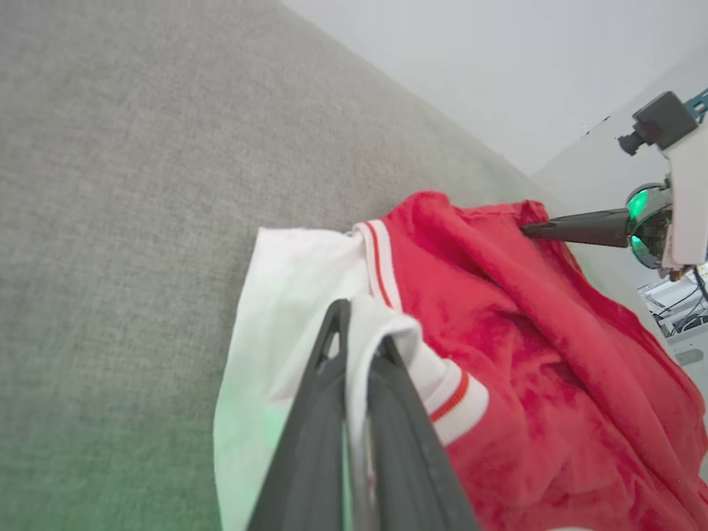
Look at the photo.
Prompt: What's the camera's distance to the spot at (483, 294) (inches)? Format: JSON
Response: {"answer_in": 8.5}

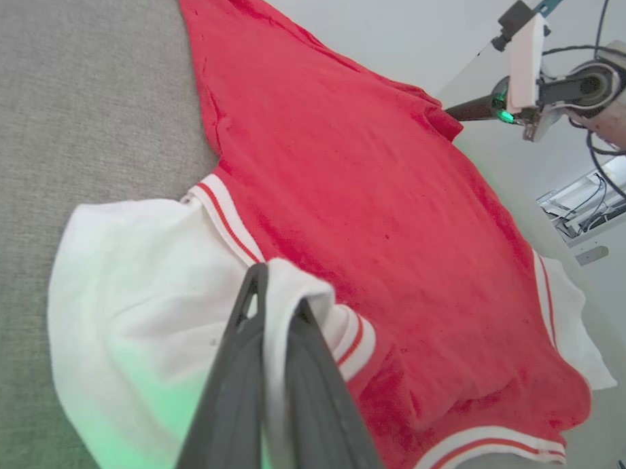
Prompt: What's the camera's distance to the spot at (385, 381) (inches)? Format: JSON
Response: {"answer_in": 6.6}

